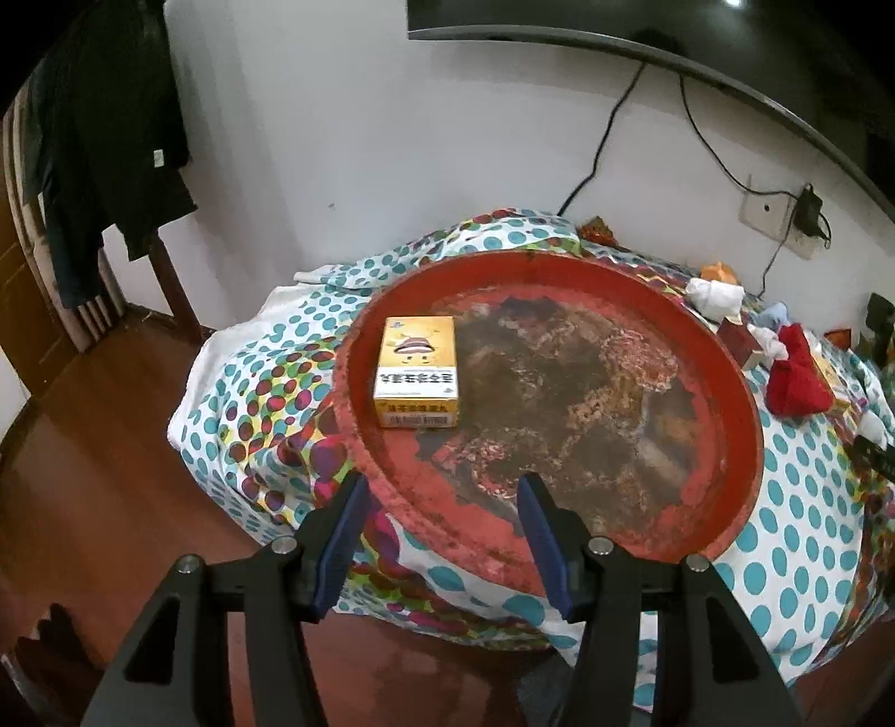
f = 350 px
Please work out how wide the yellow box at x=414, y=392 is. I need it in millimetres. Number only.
51
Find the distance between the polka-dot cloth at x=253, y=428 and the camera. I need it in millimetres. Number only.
372
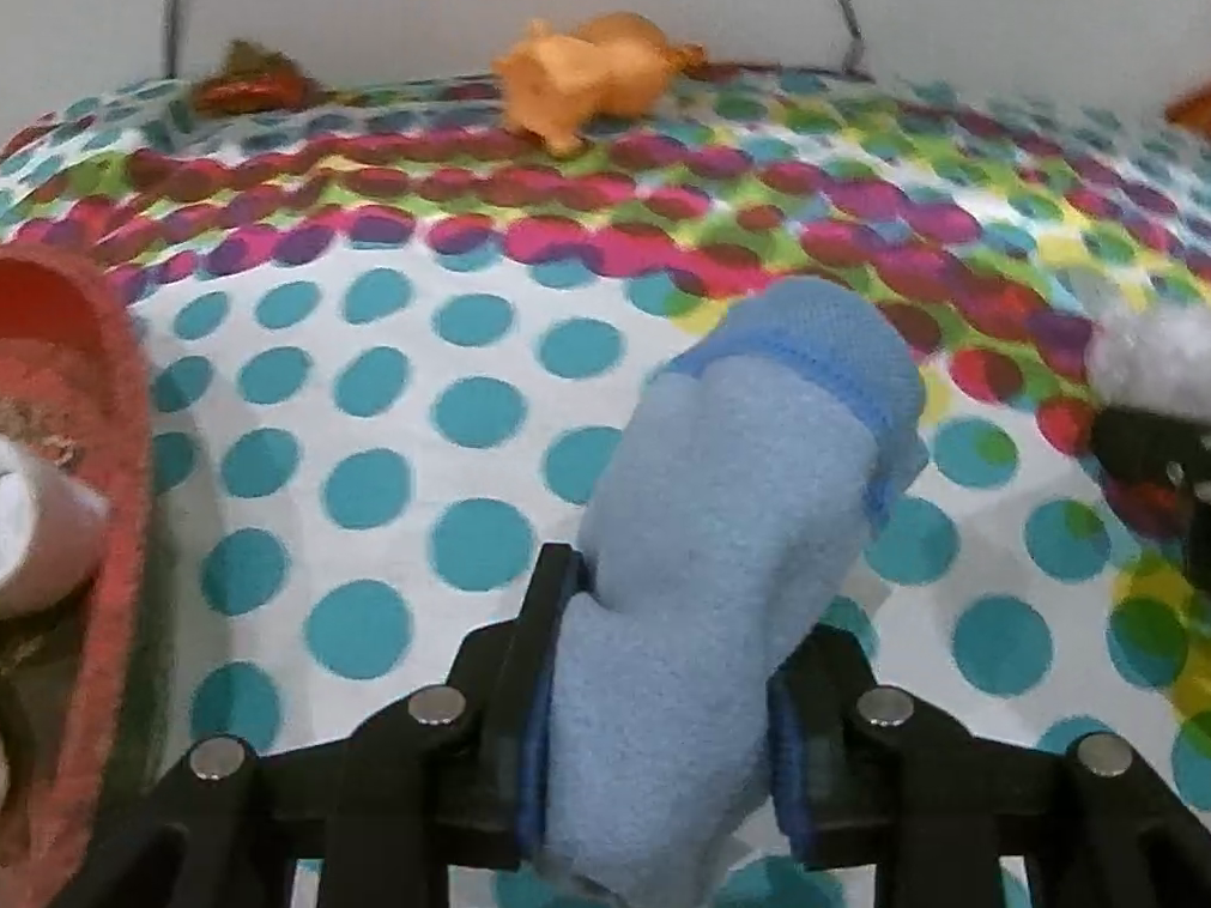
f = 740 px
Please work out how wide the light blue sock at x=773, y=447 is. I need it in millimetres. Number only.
33
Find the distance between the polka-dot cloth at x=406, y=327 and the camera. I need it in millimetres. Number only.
212
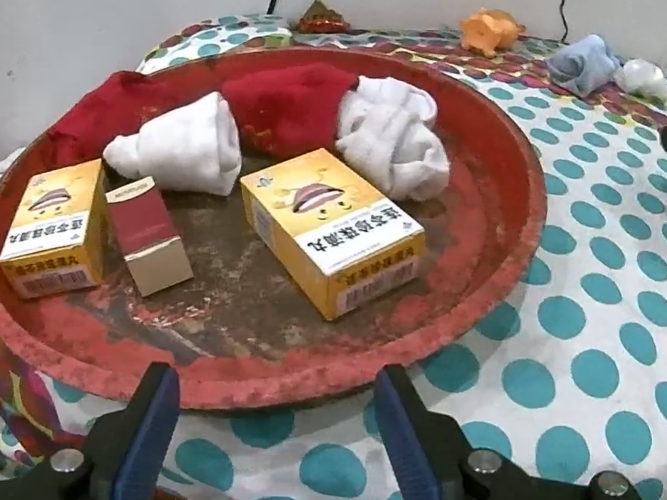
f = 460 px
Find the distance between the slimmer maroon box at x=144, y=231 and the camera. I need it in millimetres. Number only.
211
